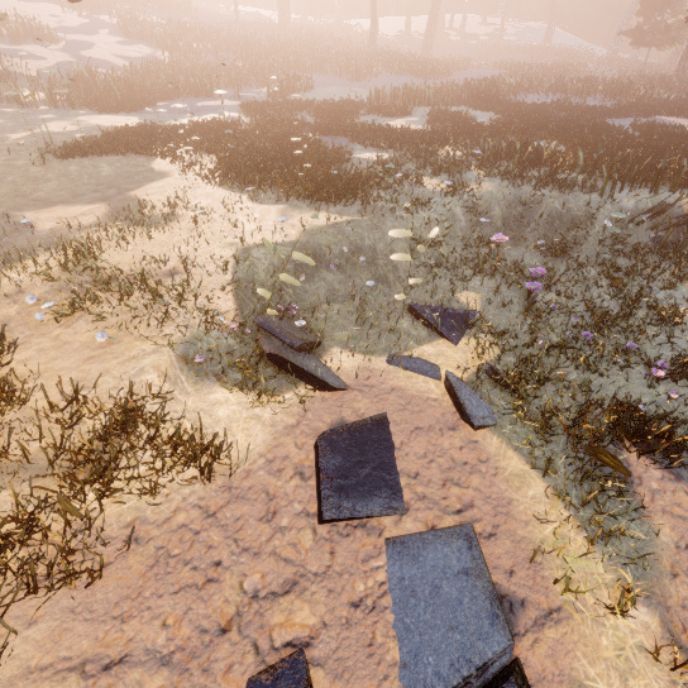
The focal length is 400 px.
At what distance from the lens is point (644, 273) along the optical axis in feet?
33.0

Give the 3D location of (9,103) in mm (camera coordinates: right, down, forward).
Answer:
(-16894, -12198, 21843)

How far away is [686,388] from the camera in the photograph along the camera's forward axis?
22.1 ft

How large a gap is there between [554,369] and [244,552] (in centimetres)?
590

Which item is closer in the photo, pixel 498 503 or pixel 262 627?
pixel 262 627

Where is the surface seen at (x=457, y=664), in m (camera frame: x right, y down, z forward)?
(1.10, 3.09, 3.76)

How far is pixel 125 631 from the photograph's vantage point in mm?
4026

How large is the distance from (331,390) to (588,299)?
6.59 meters

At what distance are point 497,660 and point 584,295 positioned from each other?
7.72 meters

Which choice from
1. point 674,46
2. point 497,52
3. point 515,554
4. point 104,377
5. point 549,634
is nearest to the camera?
point 549,634

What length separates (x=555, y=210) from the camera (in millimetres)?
11298

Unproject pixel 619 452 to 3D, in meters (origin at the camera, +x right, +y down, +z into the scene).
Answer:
(4.07, 1.60, 5.72)

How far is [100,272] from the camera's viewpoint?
325 inches

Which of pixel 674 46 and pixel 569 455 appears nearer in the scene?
pixel 569 455

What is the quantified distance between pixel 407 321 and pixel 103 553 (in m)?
6.22

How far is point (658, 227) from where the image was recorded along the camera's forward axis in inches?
422

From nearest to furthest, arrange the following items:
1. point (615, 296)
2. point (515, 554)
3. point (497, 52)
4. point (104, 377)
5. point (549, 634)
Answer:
point (549, 634), point (515, 554), point (104, 377), point (615, 296), point (497, 52)

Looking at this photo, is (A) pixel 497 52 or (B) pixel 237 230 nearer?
(B) pixel 237 230

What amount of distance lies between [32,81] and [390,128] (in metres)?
19.0

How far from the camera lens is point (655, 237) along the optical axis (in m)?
10.9

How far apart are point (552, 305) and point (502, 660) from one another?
21.9 ft

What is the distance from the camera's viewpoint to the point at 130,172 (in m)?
13.7

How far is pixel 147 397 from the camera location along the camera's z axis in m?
6.56
